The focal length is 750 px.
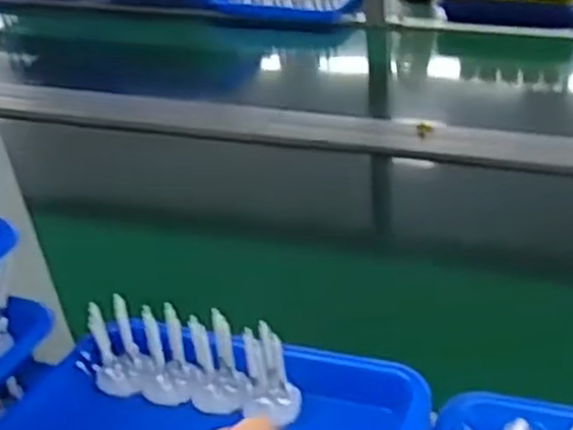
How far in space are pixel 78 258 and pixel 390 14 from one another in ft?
2.105

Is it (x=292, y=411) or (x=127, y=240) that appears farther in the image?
(x=127, y=240)

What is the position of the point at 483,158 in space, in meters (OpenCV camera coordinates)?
(0.242, -0.070, 0.888)

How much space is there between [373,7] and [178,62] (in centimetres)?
41.3

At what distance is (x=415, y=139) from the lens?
88.6 centimetres

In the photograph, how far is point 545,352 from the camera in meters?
1.115

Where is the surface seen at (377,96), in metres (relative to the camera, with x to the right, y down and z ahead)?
(0.167, -0.211, 1.330)

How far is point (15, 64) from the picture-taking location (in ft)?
5.315

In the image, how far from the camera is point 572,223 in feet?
4.179

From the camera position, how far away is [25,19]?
158.6 centimetres

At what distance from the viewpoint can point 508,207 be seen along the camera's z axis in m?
1.319

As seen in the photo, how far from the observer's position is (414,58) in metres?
1.428

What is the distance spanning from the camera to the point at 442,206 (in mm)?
1363

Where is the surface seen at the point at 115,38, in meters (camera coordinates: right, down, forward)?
(-0.312, -0.335, 1.519)

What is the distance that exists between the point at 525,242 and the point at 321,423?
0.943 meters

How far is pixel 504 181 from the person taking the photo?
4.252ft

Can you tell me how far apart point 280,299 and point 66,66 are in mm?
673

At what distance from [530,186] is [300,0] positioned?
1.686 feet

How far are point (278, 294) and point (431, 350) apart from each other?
0.281 m

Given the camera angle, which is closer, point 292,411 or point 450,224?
point 292,411
